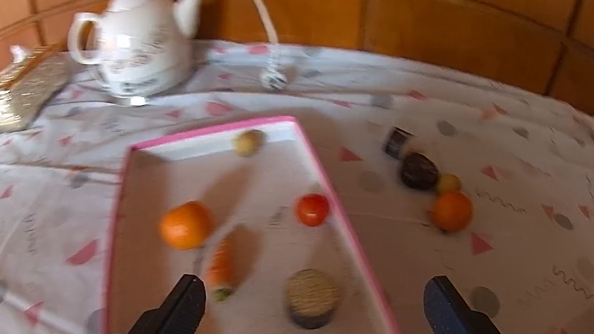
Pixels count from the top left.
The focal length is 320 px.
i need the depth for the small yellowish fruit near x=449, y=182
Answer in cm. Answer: That's 30.4cm.
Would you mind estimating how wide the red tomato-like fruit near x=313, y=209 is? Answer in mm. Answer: I'd put it at 30mm.
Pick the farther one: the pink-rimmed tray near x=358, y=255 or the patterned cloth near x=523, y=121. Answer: The patterned cloth lies farther out.
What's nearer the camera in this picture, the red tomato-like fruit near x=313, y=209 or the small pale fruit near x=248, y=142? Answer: Looks like the red tomato-like fruit.
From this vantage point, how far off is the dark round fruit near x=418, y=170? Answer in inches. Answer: Looks like 12.3in.
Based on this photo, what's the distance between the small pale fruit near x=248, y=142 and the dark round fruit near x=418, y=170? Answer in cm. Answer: They're about 17.8cm apart.
